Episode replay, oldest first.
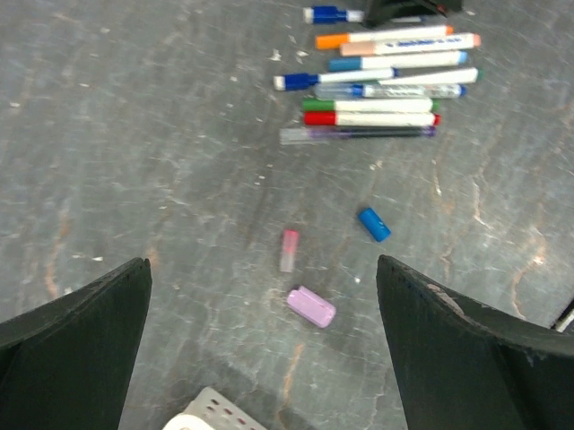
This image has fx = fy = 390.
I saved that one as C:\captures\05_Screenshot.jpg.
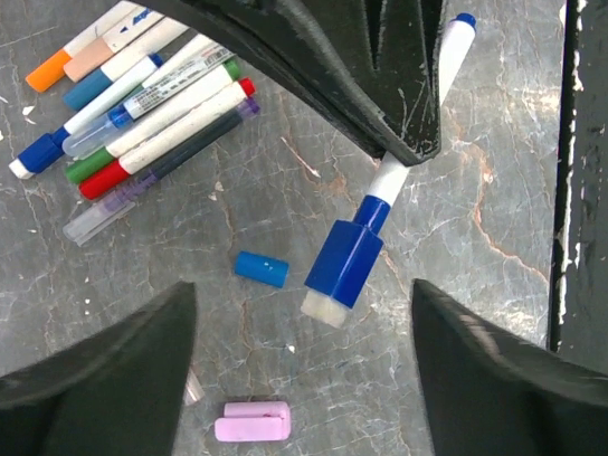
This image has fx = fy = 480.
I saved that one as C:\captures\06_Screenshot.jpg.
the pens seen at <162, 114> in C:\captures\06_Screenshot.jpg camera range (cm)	29
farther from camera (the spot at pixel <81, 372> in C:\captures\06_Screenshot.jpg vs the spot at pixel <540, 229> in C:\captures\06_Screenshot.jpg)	spot at pixel <540, 229> in C:\captures\06_Screenshot.jpg
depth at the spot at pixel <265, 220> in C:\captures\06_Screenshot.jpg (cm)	30
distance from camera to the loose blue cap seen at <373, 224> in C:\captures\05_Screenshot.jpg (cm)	35
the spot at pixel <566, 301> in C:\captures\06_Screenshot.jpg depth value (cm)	30
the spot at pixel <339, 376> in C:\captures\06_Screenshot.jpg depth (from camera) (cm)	30
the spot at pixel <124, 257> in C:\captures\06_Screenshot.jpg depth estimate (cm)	30
